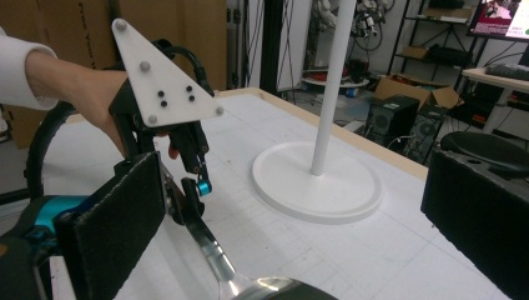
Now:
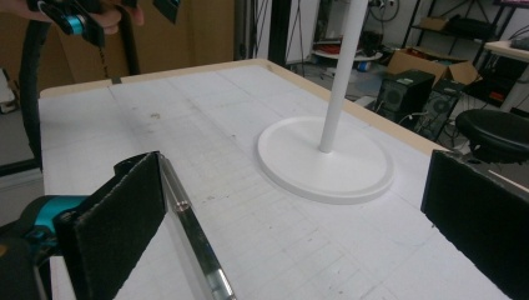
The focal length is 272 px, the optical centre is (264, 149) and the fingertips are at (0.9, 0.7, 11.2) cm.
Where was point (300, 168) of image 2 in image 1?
[293, 190]
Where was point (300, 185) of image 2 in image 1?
[293, 207]
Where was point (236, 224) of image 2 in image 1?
[233, 245]
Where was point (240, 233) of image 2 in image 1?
[237, 253]
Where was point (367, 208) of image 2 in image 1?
[357, 226]
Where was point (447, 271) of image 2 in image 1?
[435, 284]
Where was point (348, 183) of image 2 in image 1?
[339, 203]
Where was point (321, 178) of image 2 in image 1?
[313, 199]
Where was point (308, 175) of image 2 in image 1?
[301, 197]
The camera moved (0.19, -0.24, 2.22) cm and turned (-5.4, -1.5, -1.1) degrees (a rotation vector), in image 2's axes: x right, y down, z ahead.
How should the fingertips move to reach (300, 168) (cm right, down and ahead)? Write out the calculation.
Match in image 1: (293, 190)
Lens distortion: small
Without the rotation = (293, 190) rotated by (5.4, 1.5, 1.1) degrees = (299, 165)
Disparity in y = 165 − 168 = -3 px, too small to triangulate
Depth ≈ 37.2 cm
Right of the camera = (x − centre x) × depth ÷ focal length = (300 − 264) × 37.2 ÷ 272 = 4.9 cm
Down from the camera = (y − centre y) × depth ÷ focal length = (168 − 149) × 37.2 ÷ 272 = 2.6 cm
Offset = (right, down, depth) − fingertips = (4.9, 2.6, 37.2) − (0.9, 0.7, 11.2) = (4.0, 1.9, 26.0) cm
Is that point where the fingertips would close? no
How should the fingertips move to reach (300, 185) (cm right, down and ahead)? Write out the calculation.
Match in image 1: (293, 207)
Lens distortion: small
Without the rotation = (293, 207) rotated by (5.4, 1.5, 1.1) degrees = (299, 181)
Disparity in y = 181 − 185 = -4 px, too small to triangulate
Depth ≈ 34.3 cm
Right of the camera = (x − centre x) × depth ÷ focal length = (300 − 264) × 34.3 ÷ 272 = 4.5 cm
Down from the camera = (y − centre y) × depth ÷ focal length = (185 − 149) × 34.3 ÷ 272 = 4.5 cm
Offset = (right, down, depth) − fingertips = (4.5, 4.5, 34.3) − (0.9, 0.7, 11.2) = (3.6, 3.8, 23.1) cm
Is that point where the fingertips would close? no
